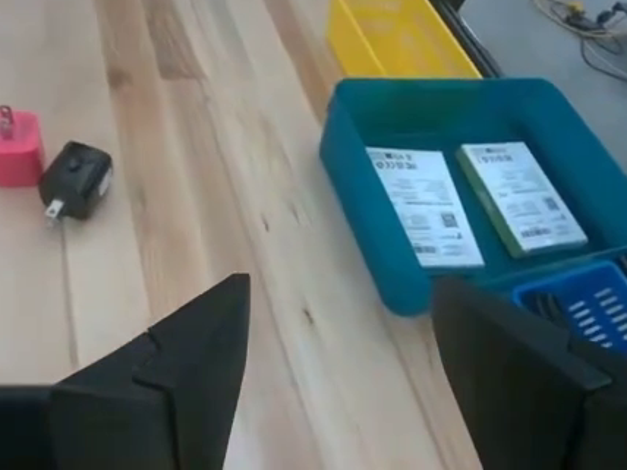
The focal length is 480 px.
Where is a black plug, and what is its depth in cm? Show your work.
Position in the image: (76, 177)
Endpoints: (49, 219), (98, 150)
Apparent size = √((98 − 49)² + (219 − 150)²) = 85 px
True size ≈ 5.4 cm
Depth = focal length × true size / apparent size = 480 × 5.4 / 85 = 30.5 cm
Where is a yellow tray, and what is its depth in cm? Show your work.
Position in the image: (391, 40)
Endpoints: (328, 28), (448, 30)
Apparent size = √((448 − 328)² + (30 − 28)²) = 120 px
True size ≈ 12.6 cm
Depth = focal length × true size / apparent size = 480 × 12.6 / 120 = 50.4 cm
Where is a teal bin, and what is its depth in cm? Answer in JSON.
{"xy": [437, 116], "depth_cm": 45.3}
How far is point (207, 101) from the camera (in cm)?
41.5
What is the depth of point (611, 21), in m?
2.940
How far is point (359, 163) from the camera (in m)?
0.348
